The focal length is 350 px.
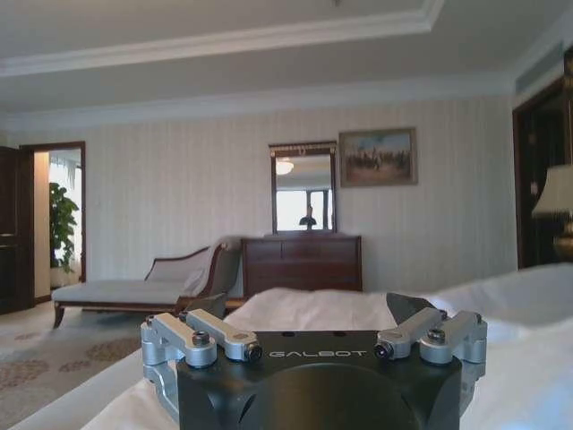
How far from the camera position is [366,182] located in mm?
3702

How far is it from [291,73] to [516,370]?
135.59 inches

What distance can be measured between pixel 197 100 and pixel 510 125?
331.6cm

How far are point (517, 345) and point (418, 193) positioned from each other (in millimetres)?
3419

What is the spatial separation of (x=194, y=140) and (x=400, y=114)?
226.3 centimetres

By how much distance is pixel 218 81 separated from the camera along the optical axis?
3.569 meters

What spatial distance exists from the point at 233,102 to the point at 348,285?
2.349 m

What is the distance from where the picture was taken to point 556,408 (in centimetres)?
30.4

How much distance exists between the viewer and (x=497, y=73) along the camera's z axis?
11.474 ft

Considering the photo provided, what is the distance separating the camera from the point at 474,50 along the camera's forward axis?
3058 millimetres

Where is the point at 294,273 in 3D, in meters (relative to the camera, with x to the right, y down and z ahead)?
(0.057, 0.511, 3.327)

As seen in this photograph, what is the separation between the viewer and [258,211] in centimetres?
387.2

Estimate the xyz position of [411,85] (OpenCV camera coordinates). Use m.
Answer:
(1.280, -1.387, 3.654)

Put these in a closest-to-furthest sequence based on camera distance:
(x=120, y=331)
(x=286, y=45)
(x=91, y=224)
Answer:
(x=286, y=45) → (x=120, y=331) → (x=91, y=224)

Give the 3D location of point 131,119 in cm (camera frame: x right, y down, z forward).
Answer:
(-184.3, -117.1, 413.6)

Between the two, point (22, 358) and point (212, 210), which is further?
point (212, 210)

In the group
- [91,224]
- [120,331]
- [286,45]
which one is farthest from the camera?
[91,224]

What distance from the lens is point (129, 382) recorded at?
118.5 cm

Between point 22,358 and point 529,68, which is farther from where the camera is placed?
point 529,68

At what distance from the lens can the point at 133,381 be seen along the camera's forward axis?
118.2cm

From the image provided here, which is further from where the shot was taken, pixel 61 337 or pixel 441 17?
pixel 61 337

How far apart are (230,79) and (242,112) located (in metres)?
0.478

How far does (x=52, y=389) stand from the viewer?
2142 mm
